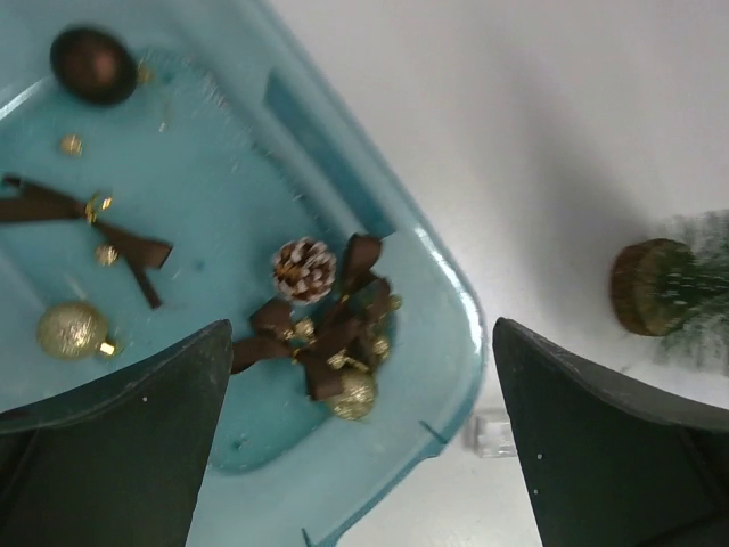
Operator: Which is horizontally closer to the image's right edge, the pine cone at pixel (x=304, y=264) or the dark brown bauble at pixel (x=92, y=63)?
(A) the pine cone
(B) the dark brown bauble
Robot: (A) the pine cone
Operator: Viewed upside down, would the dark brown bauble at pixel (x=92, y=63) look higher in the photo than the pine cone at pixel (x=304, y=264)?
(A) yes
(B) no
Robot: (B) no
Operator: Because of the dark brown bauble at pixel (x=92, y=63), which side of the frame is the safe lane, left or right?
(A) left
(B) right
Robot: (B) right
